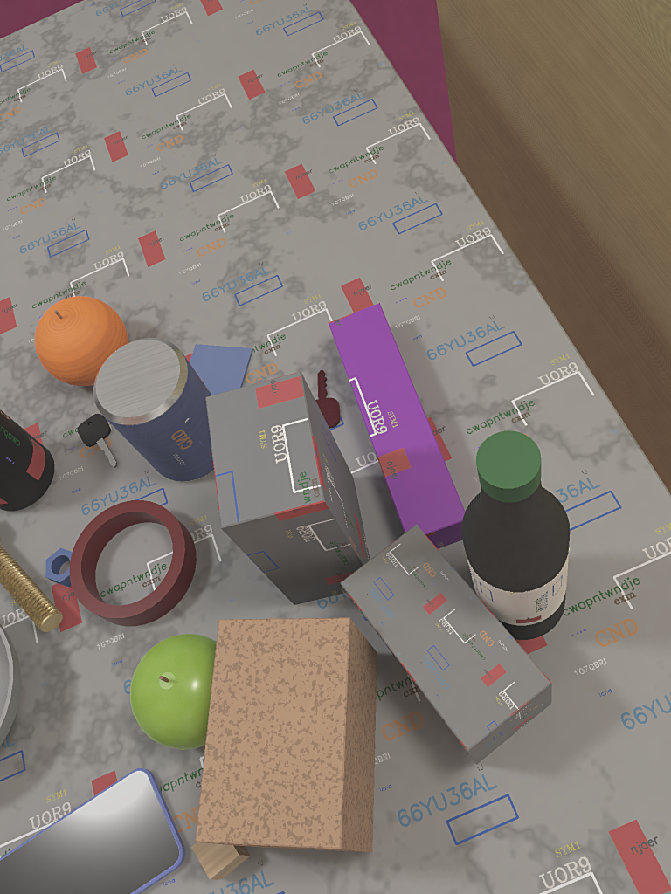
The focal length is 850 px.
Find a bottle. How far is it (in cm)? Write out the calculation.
Position in the image: (516, 538)
Endpoints: (461, 535), (569, 535)
Size in the image = 569 − 461 = 108 px
Physical size ≈ 5.8 cm
Distance = focal length × physical size / size in the image = 850 × 5.8 / 108 = 45.6 cm
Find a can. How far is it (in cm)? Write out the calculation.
Position in the image: (157, 407)
Endpoints: (131, 443), (198, 377)
Size in the image = √((198 − 131)² + (443 − 377)²) = 94 px
Physical size ≈ 7.1 cm
Distance = focal length × physical size / size in the image = 850 × 7.1 / 94 = 64.2 cm
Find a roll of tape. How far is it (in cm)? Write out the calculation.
Position in the image: (100, 539)
Endpoints: (88, 608), (177, 519)
Size in the image = √((177 − 88)² + (608 − 519)²) = 126 px
Physical size ≈ 9.4 cm
Distance = focal length × physical size / size in the image = 850 × 9.4 / 126 = 63.4 cm
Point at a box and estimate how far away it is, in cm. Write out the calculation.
Position in the image: (449, 643)
Endpoints: (381, 551), (518, 729)
Size in the image = √((518 − 381)² + (729 − 551)²) = 225 px
Physical size ≈ 14.2 cm
Distance = focal length × physical size / size in the image = 850 × 14.2 / 225 = 53.6 cm
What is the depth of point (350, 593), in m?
0.551
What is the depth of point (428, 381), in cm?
69.3
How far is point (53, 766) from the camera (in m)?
0.619
